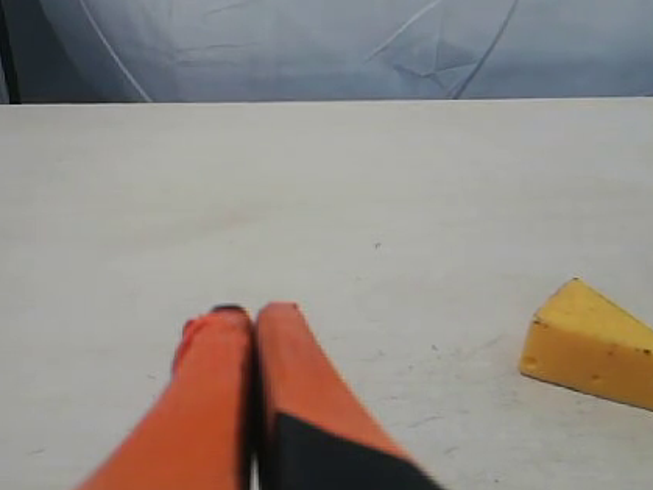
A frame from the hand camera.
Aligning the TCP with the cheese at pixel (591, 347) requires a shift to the right.
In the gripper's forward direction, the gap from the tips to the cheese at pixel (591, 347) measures 204 millimetres.
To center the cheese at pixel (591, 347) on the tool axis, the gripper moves 159 millimetres right and 135 millimetres down.
